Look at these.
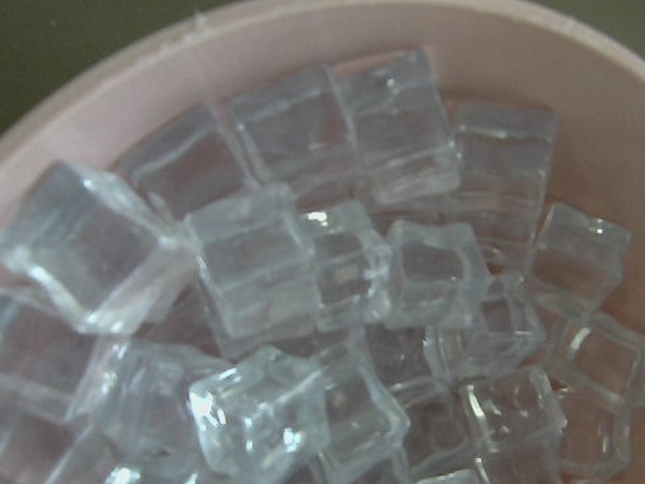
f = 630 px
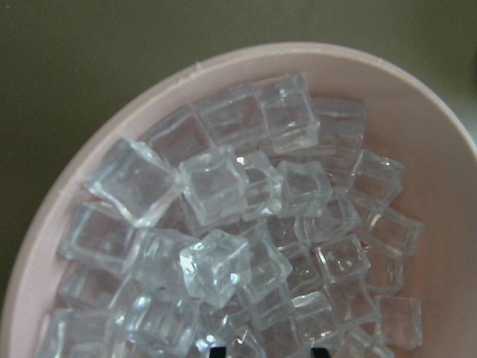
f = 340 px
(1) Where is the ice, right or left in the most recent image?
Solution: left
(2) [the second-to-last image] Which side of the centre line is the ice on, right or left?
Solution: left
